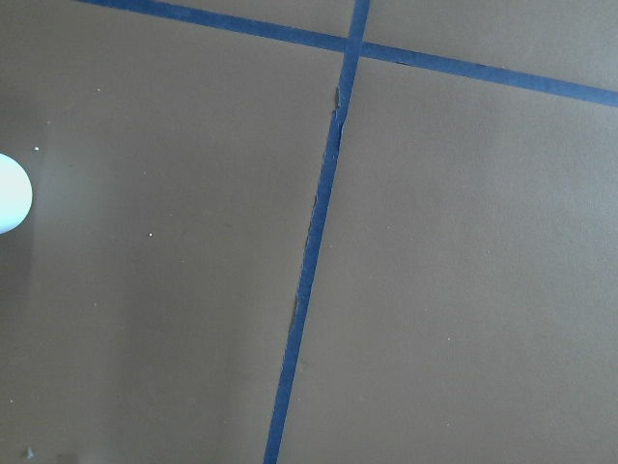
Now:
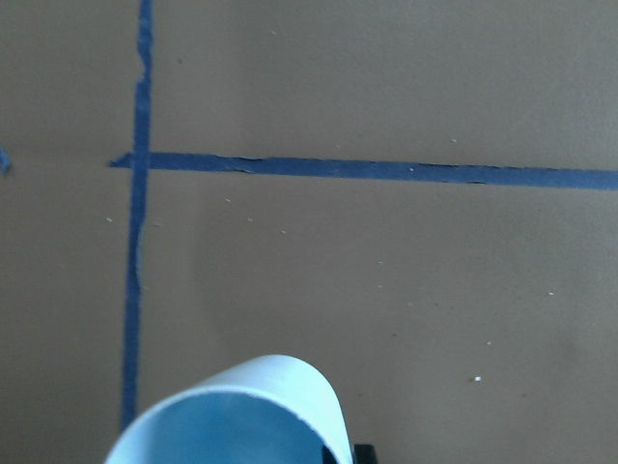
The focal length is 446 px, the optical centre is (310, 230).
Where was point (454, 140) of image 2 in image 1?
out of view
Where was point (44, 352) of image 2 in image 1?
out of view
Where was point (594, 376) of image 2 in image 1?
[125, 158]
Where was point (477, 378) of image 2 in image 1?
[38, 149]
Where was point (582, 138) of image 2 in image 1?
out of view
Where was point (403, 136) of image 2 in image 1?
out of view
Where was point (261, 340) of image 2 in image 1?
out of view
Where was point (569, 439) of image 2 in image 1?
[102, 204]
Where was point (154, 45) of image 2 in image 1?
out of view
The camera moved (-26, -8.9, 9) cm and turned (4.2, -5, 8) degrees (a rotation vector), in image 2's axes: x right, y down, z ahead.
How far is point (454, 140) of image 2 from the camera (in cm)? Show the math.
In image 1: out of view, so can't triangulate
Estimated depth ~ 24.5 cm
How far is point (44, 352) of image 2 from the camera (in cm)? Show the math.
In image 1: out of view, so can't triangulate
Estimated depth ~ 26.7 cm
